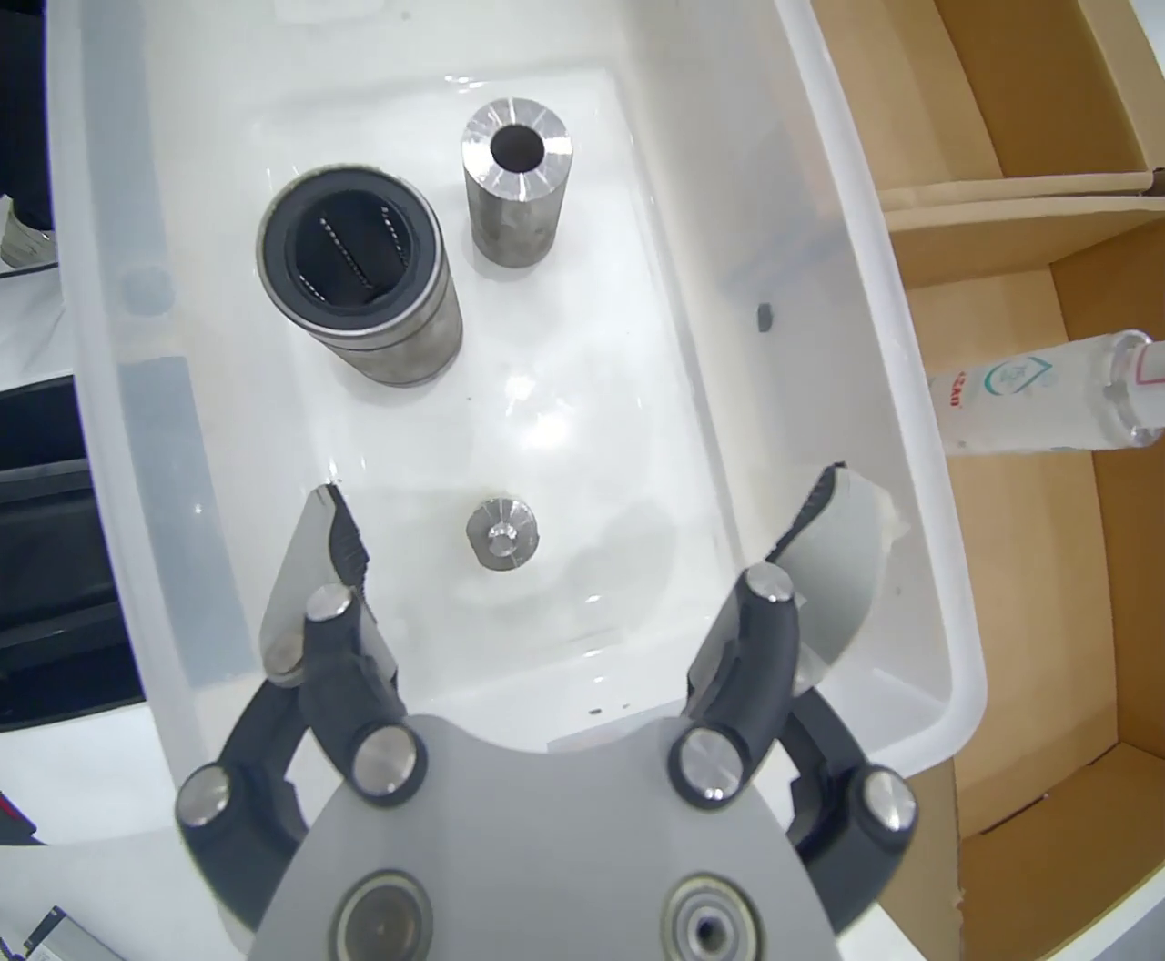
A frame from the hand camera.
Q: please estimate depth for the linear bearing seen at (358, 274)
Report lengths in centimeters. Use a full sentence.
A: From where the picture was taken, the linear bearing seen at (358, 274) is about 15.9 centimeters away.
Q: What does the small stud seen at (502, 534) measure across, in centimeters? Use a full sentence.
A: The width across the small stud seen at (502, 534) works out to 2.3 centimeters.
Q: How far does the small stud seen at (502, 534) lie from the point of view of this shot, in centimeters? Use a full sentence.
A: From where the picture was taken, the small stud seen at (502, 534) is about 14.3 centimeters away.
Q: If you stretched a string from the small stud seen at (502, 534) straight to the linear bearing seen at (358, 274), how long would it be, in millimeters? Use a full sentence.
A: Taking depth into account, the small stud seen at (502, 534) and the linear bearing seen at (358, 274) are 110 millimeters apart.
